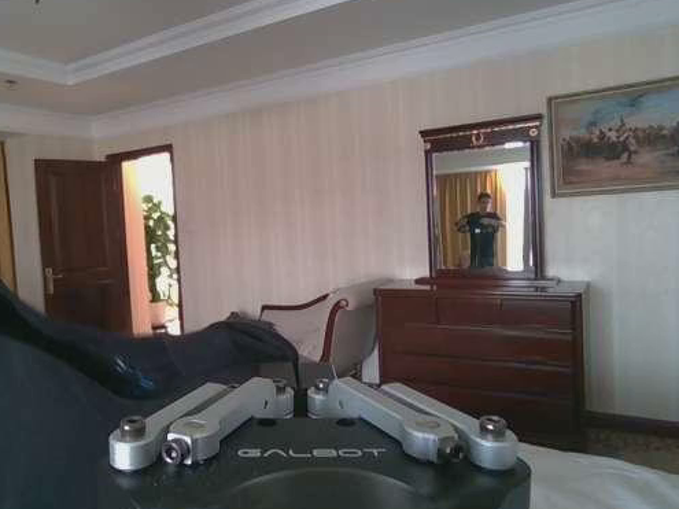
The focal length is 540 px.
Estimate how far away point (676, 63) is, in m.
2.791
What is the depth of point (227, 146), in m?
4.488
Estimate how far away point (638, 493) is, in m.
1.319
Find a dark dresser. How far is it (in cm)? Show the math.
Location: (484, 356)
Opposite edges: (378, 343), (583, 367)
Apparent size = sqrt((583 - 378)**2 + (367 - 343)**2) = 206 px
True size ~ 110.4 cm
Distance = focal length * true size / apparent size = 540 * 110.4 / 206 = 289.4 cm
